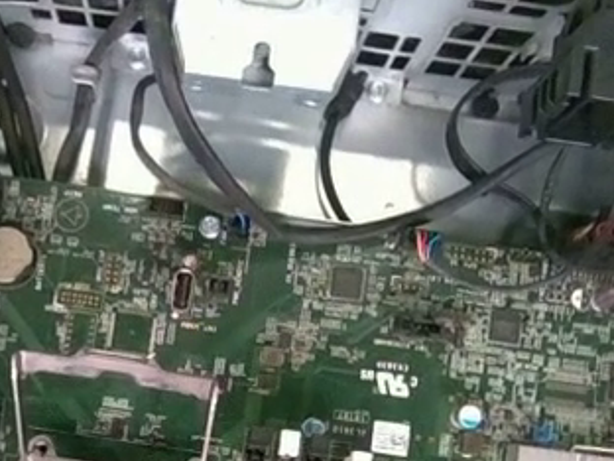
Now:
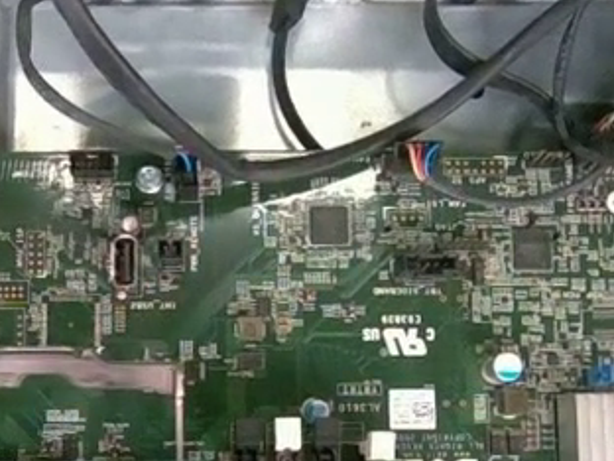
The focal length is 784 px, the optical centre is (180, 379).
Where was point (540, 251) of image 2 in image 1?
[511, 328]
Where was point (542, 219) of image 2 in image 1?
[517, 303]
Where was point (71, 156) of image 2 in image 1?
[151, 200]
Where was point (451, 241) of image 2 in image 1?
[442, 310]
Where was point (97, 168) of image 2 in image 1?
[170, 212]
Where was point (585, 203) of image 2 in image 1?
[553, 296]
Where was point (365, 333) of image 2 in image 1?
[362, 373]
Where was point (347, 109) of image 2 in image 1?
[376, 190]
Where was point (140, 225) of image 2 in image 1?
[198, 262]
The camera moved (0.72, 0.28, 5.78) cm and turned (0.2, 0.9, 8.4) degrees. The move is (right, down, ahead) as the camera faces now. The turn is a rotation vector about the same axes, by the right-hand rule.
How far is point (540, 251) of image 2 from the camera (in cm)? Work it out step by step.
In image 1: (511, 328)
Lens distortion: small
Corrected for the turn = (511, 328) rotated by (-0.2, -0.9, -8.4) degrees = (486, 284)
Shift in x = 486 − 540 = -54 px
Pixels from centre = 486 − 180 = 306 px
Depth = (focal length × move right − pixels from centre × move ahead) / shift = (784 × 0.72 − 306 × 5.78) / (-54) = (564.48 − 1768.68) / (-54) = -1204.2 / (-54) = 22.3 cm
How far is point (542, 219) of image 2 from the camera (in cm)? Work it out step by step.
In image 1: (517, 303)
Lens distortion: small
Corrected for the turn = (517, 303) rotated by (-0.2, -0.9, -8.4) degrees = (488, 259)
Shift in x = 488 − 542 = -54 px
Pixels from centre = 488 − 180 = 308 px
Depth = (focal length × move right − pixels from centre × move ahead) / shift = (784 × 0.72 − 308 × 5.78) / (-54) = (564.48 − 1780.24) / (-54) = -1215.76 / (-54) = 22.5 cm
